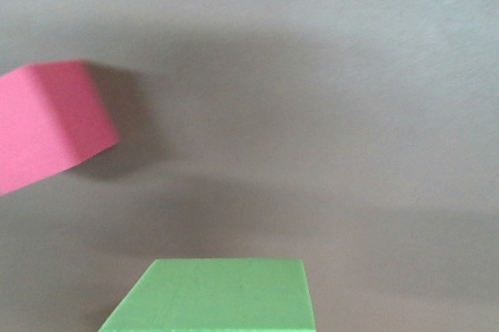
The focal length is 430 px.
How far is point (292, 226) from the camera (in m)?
0.305
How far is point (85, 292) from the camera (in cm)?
35.3
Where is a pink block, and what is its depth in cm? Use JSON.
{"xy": [30, 125], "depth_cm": 24.0}
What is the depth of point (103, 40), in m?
0.278
